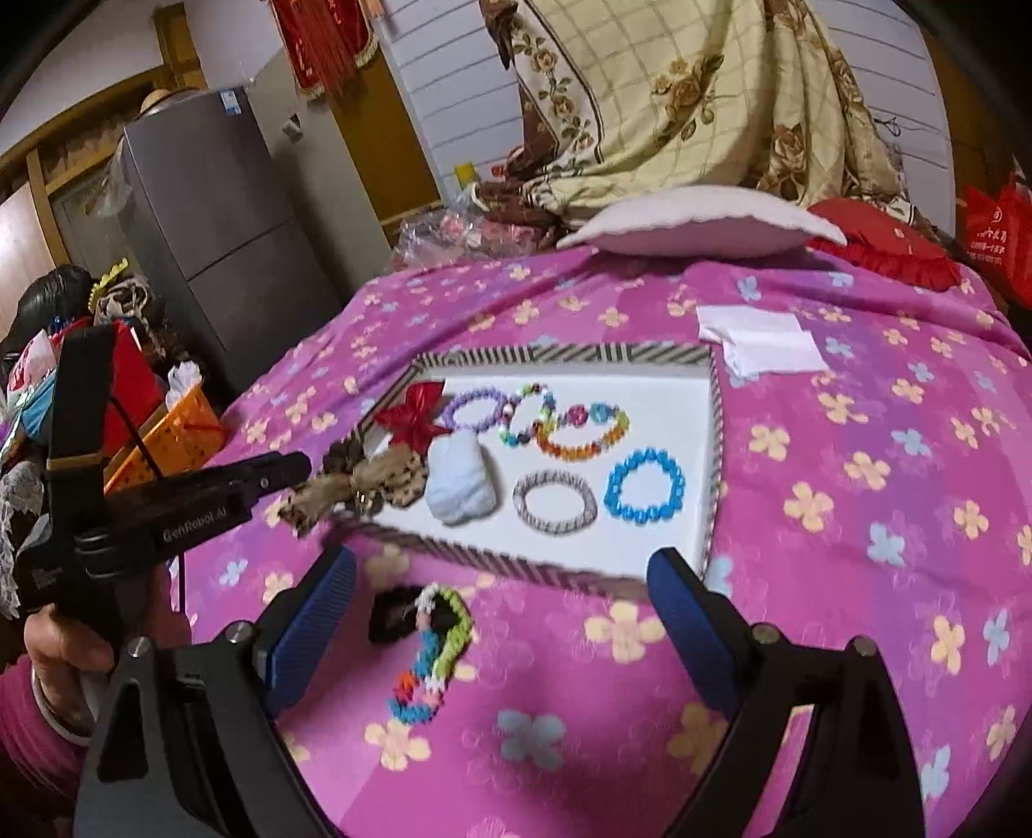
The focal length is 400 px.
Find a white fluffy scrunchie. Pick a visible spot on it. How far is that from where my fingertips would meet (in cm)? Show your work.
Where the fingertips would meet: at (501, 549), depth: about 12.9 cm
White fluffy scrunchie: at (462, 484), depth: about 27.9 cm
Ahead = object depth - fingertip depth = 27.9 - 12.9 = 15.0 cm
Right of the fingertips: about -2.6 cm
Down from the fingertips: about -0.6 cm
Total distance = sqrt(ahead^2 + right^2 + down^2) = sqrt(15.0^2 + (-2.6)^2 + (-0.6)^2) = 15.2 cm
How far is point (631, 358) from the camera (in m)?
0.353
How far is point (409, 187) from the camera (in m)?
1.240
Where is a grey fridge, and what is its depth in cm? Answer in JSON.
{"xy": [213, 233], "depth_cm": 96.2}
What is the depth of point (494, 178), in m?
1.094
